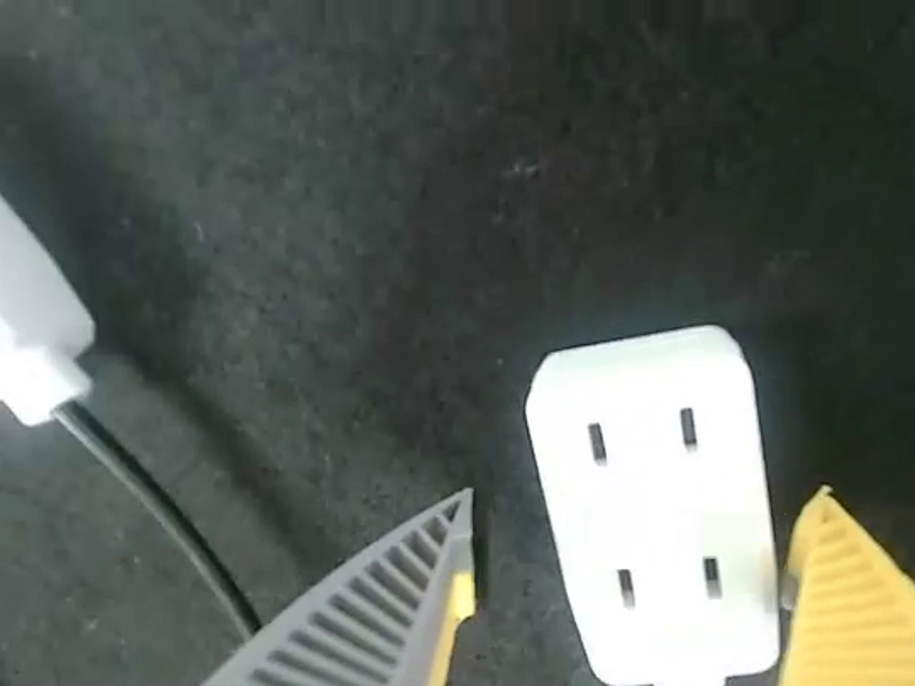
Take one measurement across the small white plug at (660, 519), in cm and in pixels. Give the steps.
True span ≈ 2.9 cm
Edge pixels: (557, 538), (768, 501)
Apparent span = √((768 - 557)² + (538 - 501)²) = 214 px
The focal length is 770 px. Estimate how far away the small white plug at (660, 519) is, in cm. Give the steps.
Depth = focal length × true span / apparent span = 770 × 2.9 / 214 = 10.4 cm
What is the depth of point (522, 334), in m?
0.12
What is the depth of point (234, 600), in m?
0.13
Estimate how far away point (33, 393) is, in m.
0.11
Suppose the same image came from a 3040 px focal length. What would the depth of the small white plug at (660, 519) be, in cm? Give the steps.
Depth = focal length × true span / apparent span = 3040 × 2.9 / 214 = 41.2 cm
